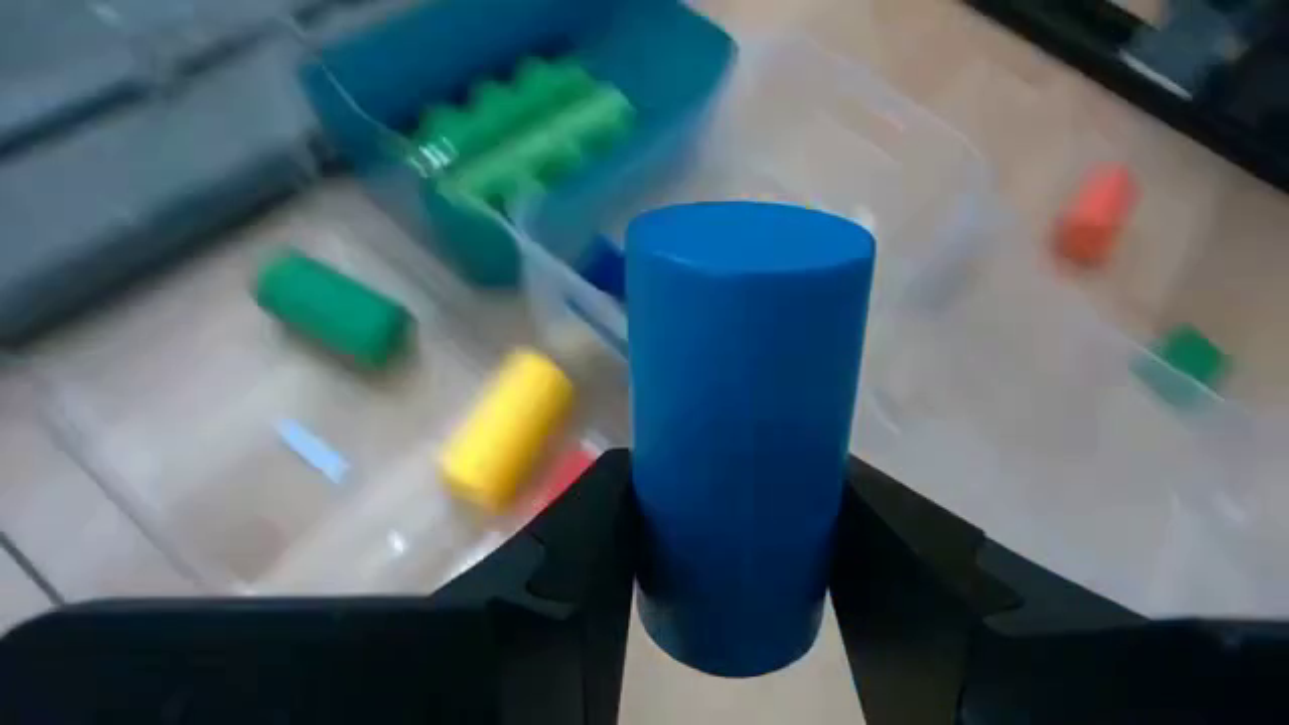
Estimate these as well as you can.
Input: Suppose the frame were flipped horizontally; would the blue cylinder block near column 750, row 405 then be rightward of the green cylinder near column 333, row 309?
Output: no
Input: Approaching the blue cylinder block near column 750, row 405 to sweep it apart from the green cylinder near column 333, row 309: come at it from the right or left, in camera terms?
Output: left
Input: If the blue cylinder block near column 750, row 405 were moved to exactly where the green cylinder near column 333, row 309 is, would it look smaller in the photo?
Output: yes
